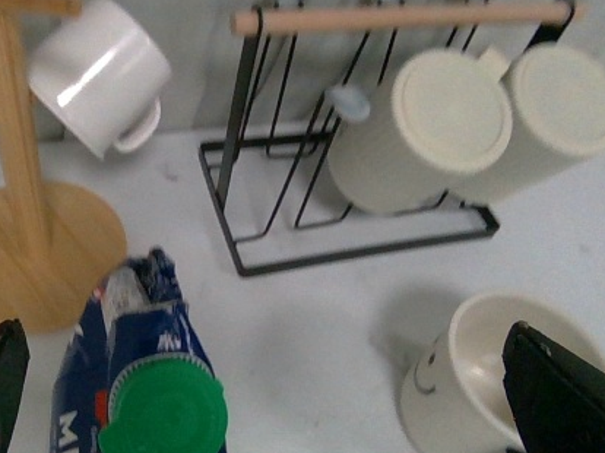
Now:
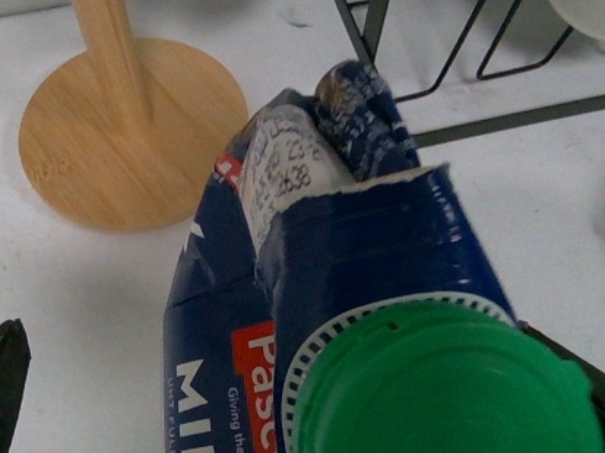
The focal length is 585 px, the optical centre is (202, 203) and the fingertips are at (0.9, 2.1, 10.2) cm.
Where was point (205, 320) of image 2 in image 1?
[80, 387]
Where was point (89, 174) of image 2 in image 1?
out of view
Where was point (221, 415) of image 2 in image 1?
[86, 445]
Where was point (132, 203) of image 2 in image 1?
[30, 311]
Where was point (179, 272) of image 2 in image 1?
[65, 359]
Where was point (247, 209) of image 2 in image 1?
[105, 318]
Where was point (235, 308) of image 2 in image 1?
[98, 378]
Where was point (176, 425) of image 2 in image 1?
out of view
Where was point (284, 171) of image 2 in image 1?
[118, 299]
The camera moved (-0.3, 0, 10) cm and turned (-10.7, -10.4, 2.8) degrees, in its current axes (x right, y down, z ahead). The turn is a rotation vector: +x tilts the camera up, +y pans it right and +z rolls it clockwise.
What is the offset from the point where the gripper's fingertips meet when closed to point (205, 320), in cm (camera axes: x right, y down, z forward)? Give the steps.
In image 1: (80, 387)
Lens distortion: small
Without the rotation = (80, 387) rotated by (10.7, 10.4, -2.8) degrees = (197, 273)
Parallax in y = 273 - 320 = -47 px
Pixels from centre = 273 - 203 = 70 px
Depth = (focal length · move down - pixels from centre · move ahead) / parallax = (585 · 0 - 70 · 10) / (-47) = (0 - 700) / (-47) = -700 / (-47) = 14.9 cm
Right of the camera = (x - centre x) · depth / focal length = (205 - 202) · 14.9 / 585 = 0.1 cm
Down from the camera = (y - centre y) · depth / focal length = (320 - 203) · 14.9 / 585 = 3.0 cm
From the fingertips = (right, down, depth) - fingertips = (0.1, 3.0, 14.9) - (0.9, 2.1, 10.2) = (-0.8, 0.9, 4.7) cm
Between the fingers? no
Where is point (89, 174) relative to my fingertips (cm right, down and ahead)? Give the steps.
In image 1: out of view, so can't triangulate
Depth by eye ≈ 30.5 cm
Right of the camera = (x - centre x) · depth / focal length = (89 - 202) · 30.5 / 585 = -5.9 cm
Down from the camera = (y - centre y) · depth / focal length = (174 - 203) · 30.5 / 585 = -1.5 cm
From the fingertips = (right, down, depth) - fingertips = (-5.9, -1.5, 30.5) - (0.9, 2.1, 10.2) = (-6.8, -3.6, 20.3) cm
Between the fingers? no
